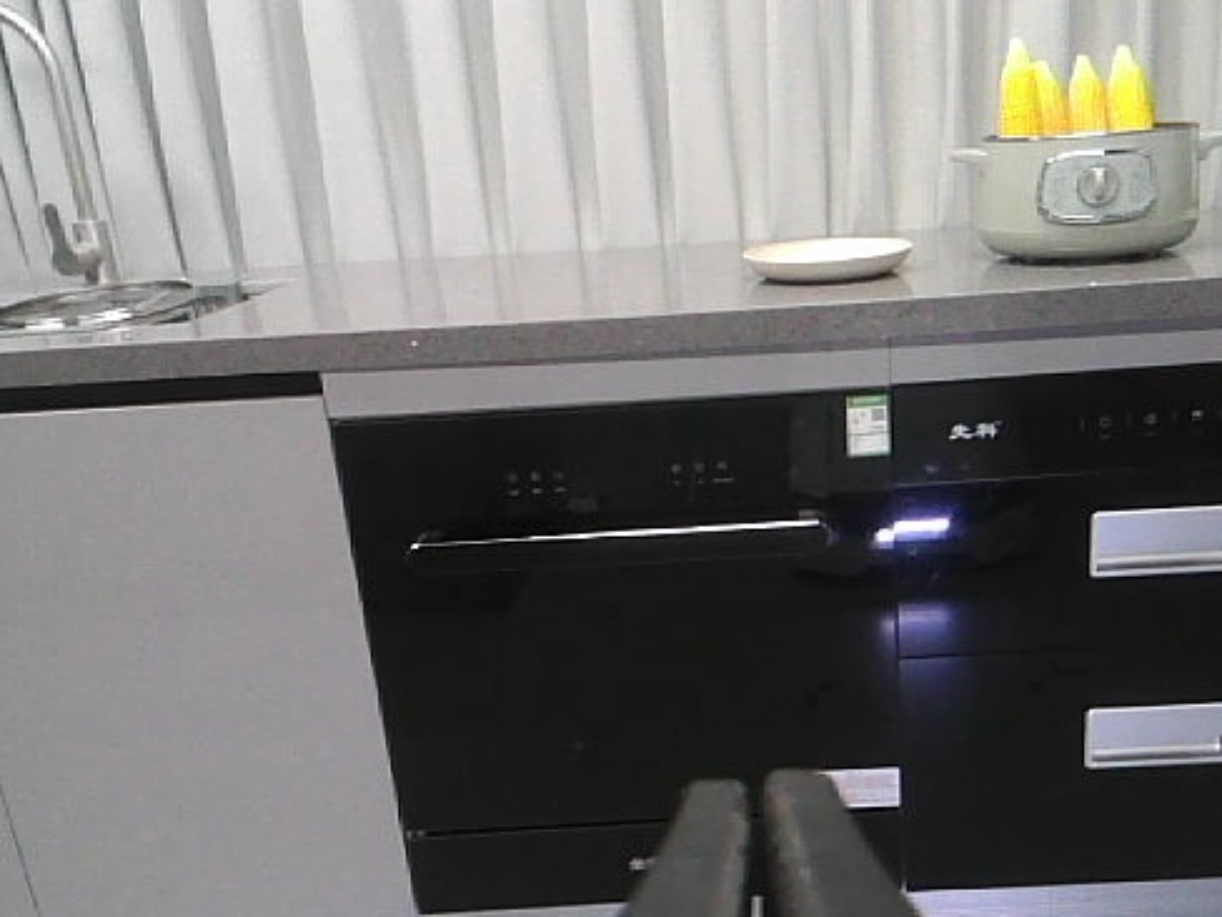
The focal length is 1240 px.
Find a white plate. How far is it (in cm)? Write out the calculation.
Location: (887, 251)
Opposite edges: (747, 260), (900, 260)
Size in pixels = 900 - 747 = 153 px
Real size ≈ 16.9 cm
Depth = focal length · real size / size in pixels = 1240 · 16.9 / 153 = 137.0 cm
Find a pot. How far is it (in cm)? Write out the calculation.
Location: (1070, 194)
Opposite edges: (976, 202), (1198, 186)
Size in pixels = √((1198 - 976)² + (202 - 186)²) = 223 px
Real size ≈ 23.5 cm
Depth = focal length · real size / size in pixels = 1240 · 23.5 / 223 = 130.7 cm
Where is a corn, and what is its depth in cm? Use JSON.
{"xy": [1125, 81], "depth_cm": 142.5}
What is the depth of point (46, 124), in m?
1.760
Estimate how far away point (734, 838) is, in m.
0.102
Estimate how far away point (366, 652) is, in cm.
137.8
